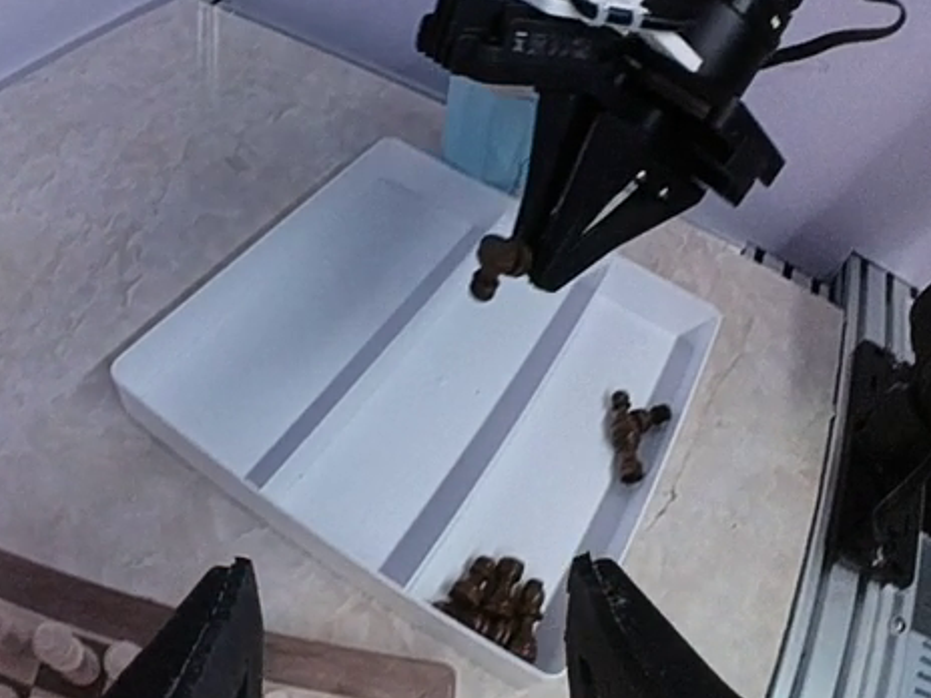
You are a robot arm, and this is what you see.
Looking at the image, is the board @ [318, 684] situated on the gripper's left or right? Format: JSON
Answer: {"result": "left"}
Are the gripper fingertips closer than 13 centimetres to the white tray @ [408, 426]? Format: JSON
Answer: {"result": false}
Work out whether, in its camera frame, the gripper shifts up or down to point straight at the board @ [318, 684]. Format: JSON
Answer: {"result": "down"}
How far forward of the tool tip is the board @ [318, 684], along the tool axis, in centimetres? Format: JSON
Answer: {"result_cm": 8.8}
